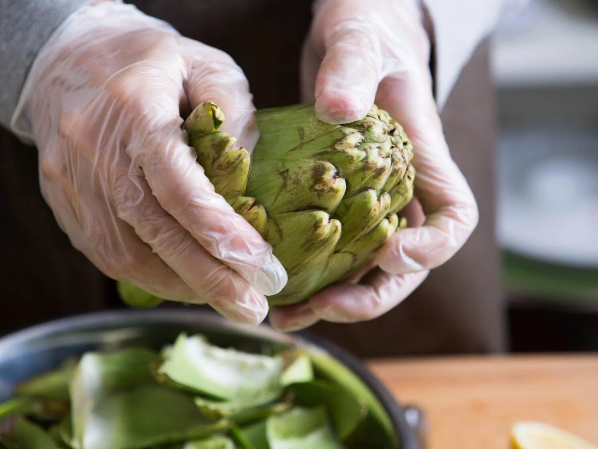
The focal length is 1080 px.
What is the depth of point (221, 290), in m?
0.40
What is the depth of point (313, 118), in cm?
40.0
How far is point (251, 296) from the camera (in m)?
0.40
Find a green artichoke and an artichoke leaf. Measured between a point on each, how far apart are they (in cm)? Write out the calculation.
Green artichoke: at (311, 187), depth: about 38.1 cm
Artichoke leaf: at (222, 372), depth: about 51.0 cm
Difference across the image: about 9.2 cm
Depth difference = 51.0 - 38.1 = 12.9 cm
Total distance = sqrt(difference across the image^2 + depth difference^2) = sqrt(9.2^2 + 12.9^2) = 15.8 cm
